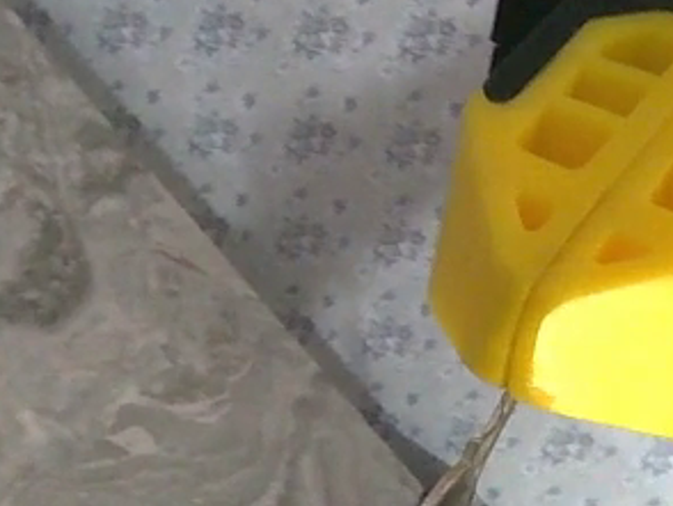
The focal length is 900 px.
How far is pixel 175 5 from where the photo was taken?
700 mm

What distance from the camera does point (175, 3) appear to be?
2.294ft

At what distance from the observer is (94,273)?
0.598 metres

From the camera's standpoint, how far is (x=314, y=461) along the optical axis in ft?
2.175

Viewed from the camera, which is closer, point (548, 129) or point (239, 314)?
point (548, 129)

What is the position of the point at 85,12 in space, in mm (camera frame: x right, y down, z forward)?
(-198, -190, 721)

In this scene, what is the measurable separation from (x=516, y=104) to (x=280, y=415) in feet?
1.895

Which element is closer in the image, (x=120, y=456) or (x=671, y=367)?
(x=671, y=367)

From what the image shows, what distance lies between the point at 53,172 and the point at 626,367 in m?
0.586

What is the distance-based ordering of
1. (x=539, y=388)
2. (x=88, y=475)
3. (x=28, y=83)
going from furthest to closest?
(x=28, y=83) → (x=88, y=475) → (x=539, y=388)

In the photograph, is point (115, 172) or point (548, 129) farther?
point (115, 172)

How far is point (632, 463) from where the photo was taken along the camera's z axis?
0.713 m

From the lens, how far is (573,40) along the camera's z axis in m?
0.119

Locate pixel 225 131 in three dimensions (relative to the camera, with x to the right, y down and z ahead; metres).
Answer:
(-0.087, -0.096, 0.718)

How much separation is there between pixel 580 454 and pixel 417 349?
0.518ft

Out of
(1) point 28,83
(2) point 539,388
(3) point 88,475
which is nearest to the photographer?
(2) point 539,388

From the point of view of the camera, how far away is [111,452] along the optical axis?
51.0cm

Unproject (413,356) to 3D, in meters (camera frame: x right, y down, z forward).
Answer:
(0.063, 0.084, 0.730)

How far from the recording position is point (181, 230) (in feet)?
2.351

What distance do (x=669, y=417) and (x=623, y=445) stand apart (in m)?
0.659

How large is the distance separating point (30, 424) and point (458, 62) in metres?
0.383

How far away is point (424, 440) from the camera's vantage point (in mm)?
747
